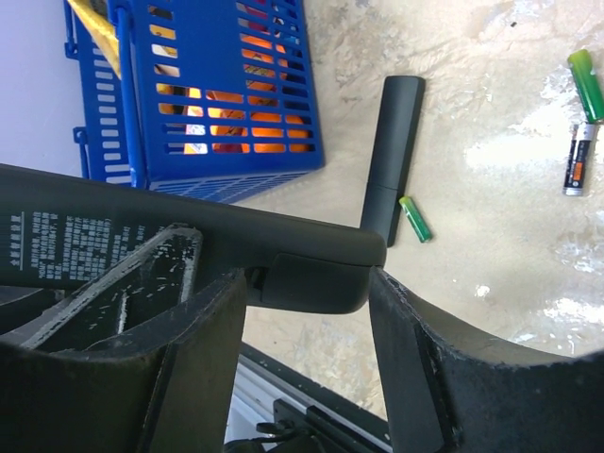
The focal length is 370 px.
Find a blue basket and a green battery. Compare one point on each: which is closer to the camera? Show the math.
Blue basket: pixel (240, 51), depth ≈ 34.7 cm
Green battery: pixel (422, 231), depth ≈ 31.1 cm
Comparison: 31.1 < 34.7
Closer to the camera: green battery
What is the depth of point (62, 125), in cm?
51.3
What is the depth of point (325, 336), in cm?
44.0
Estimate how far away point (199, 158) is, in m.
0.306
